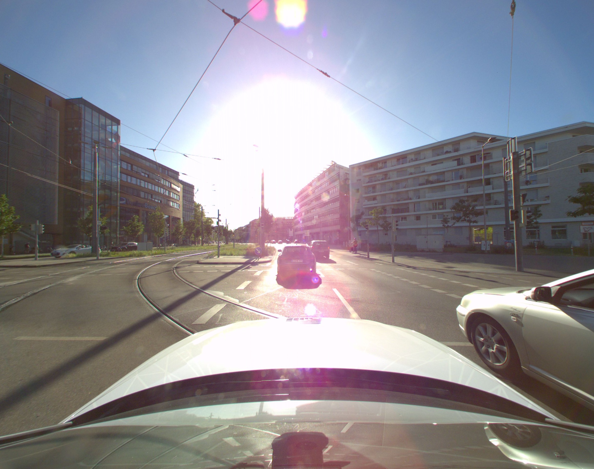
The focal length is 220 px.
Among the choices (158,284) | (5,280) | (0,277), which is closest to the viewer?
(158,284)

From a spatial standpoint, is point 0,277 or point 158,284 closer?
point 158,284

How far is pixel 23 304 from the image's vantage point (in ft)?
18.0

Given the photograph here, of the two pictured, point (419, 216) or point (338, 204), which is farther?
point (338, 204)

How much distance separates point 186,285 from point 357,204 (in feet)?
183

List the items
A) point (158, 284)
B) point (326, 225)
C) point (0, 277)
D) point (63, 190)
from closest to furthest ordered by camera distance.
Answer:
point (158, 284)
point (0, 277)
point (63, 190)
point (326, 225)

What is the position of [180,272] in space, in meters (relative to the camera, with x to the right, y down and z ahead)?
(-6.13, 1.98, 11.33)

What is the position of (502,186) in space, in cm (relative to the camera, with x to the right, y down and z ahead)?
(3577, -824, 3948)

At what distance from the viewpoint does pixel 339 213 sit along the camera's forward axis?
64.6m

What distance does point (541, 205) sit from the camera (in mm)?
36204

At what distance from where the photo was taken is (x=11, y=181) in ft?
104

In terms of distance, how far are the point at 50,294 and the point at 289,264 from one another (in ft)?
24.7

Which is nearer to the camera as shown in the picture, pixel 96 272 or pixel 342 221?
pixel 96 272

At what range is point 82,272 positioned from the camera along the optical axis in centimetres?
1235

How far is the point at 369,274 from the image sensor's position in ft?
34.8

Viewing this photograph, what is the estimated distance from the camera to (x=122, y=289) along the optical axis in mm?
7137

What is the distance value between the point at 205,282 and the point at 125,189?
64109 mm

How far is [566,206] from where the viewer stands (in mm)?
34405

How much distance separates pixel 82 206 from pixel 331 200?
5913 centimetres

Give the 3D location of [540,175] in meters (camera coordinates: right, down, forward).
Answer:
(39.17, -9.38, 36.41)

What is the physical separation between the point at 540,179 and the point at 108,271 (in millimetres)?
56524

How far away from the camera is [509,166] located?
40.5ft

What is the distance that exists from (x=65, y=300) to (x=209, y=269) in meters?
6.88
